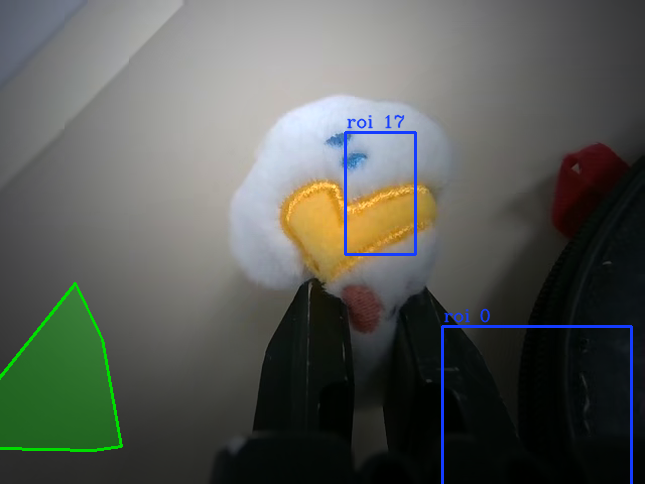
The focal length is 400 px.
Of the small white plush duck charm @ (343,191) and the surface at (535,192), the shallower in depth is the small white plush duck charm @ (343,191).
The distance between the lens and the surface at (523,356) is 10 cm.
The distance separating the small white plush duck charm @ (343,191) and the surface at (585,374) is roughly 7 cm.
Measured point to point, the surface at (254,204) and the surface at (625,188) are 10 cm apart.
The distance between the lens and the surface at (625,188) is 10 cm.
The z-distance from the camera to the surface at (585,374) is 9 cm.
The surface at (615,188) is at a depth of 10 cm.
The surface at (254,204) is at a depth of 9 cm.
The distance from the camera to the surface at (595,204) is 11 cm.
